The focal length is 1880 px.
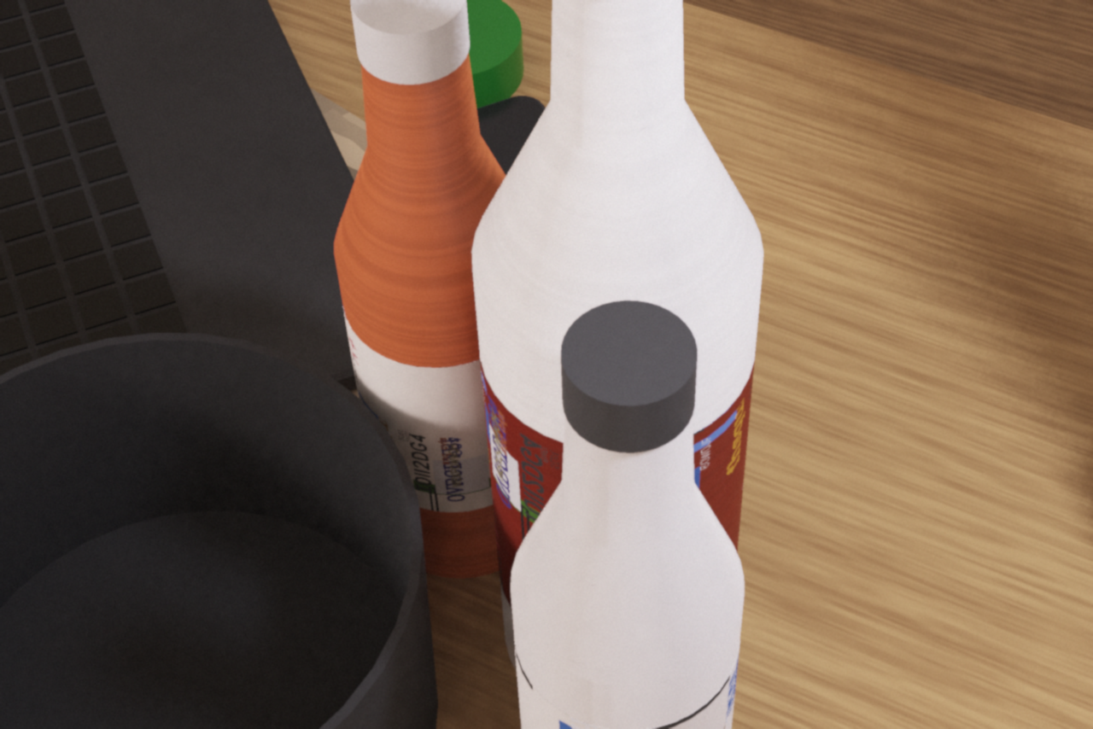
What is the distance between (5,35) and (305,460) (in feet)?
0.985

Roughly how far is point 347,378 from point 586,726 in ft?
0.792

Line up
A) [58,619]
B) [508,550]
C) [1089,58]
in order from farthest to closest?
[1089,58]
[58,619]
[508,550]

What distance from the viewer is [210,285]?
28.40 inches

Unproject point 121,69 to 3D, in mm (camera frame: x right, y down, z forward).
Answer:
(-181, -125, 801)

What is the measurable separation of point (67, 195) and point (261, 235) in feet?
0.273

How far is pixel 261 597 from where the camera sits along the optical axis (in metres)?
0.641

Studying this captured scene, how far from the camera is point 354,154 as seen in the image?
0.782 meters

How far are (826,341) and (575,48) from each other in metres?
0.312

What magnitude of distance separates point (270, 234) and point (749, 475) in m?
0.212

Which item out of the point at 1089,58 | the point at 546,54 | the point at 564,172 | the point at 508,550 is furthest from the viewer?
the point at 1089,58

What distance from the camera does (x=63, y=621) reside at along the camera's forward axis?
63.7 cm

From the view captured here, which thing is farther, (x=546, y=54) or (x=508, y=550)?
(x=546, y=54)

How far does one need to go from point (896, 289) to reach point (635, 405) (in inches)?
13.65

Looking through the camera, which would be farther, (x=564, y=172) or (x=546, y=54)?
(x=546, y=54)

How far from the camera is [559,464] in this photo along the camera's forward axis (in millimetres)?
506

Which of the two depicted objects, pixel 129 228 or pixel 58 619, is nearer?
pixel 58 619

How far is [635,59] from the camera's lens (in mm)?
421

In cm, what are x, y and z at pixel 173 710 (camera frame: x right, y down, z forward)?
(-12.2, 11.3, 61.5)

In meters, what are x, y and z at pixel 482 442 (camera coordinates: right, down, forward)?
(-0.020, 0.025, 0.591)

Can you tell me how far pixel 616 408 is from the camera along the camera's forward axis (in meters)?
0.403

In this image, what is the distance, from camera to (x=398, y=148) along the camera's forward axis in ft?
1.676

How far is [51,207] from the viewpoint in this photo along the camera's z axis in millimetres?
749
